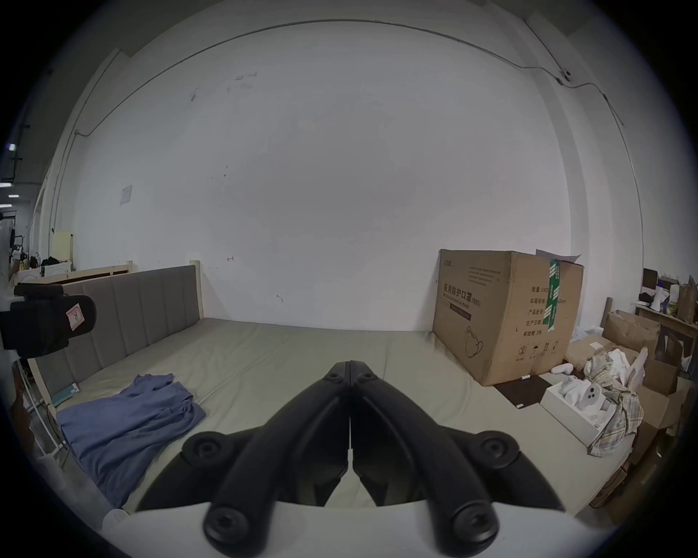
How far is the point at <290, 274> from where the picture was taken?
~115.6 cm
Find the distance between the point at <496, 165> and the camera.
~102.3 cm
How far does the point at <496, 165> sit from the point at <198, 209>?
~202.2 cm
Find the depth of the point at <353, 290>.
~116.3 cm
